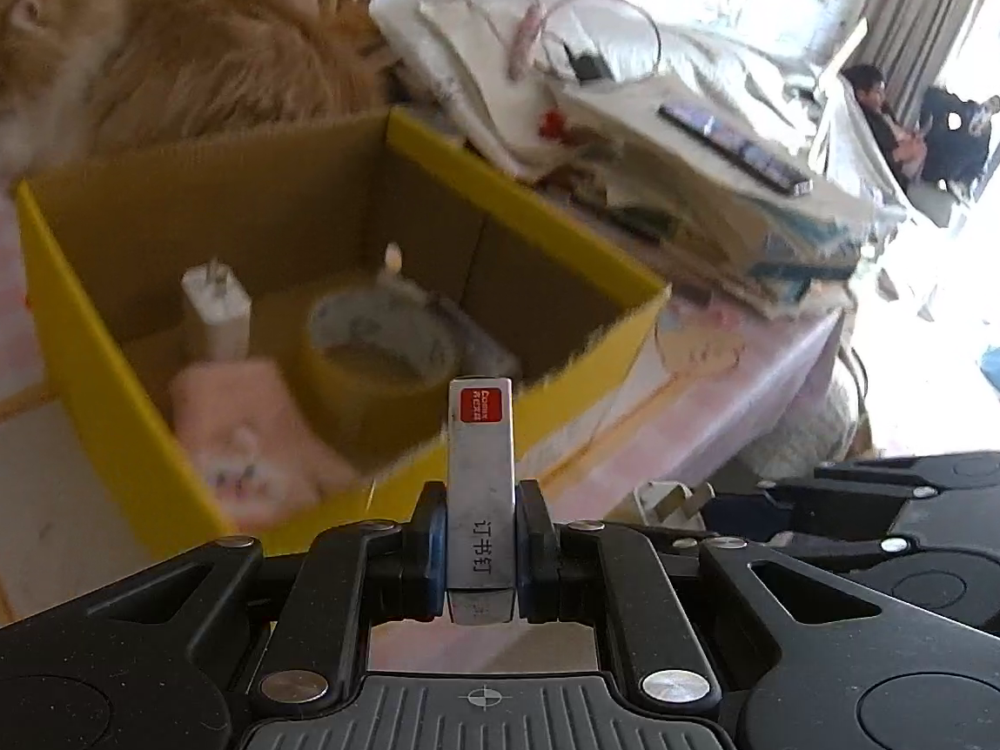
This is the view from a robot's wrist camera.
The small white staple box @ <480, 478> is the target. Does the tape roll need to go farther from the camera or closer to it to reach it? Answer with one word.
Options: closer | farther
closer
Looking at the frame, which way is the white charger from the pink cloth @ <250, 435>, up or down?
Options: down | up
up
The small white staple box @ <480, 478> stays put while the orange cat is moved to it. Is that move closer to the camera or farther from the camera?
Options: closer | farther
closer
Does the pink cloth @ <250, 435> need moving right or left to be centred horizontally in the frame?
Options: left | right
right
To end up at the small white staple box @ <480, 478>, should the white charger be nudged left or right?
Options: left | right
right
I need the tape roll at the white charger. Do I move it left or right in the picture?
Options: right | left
left
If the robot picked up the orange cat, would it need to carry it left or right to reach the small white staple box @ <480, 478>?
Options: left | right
right
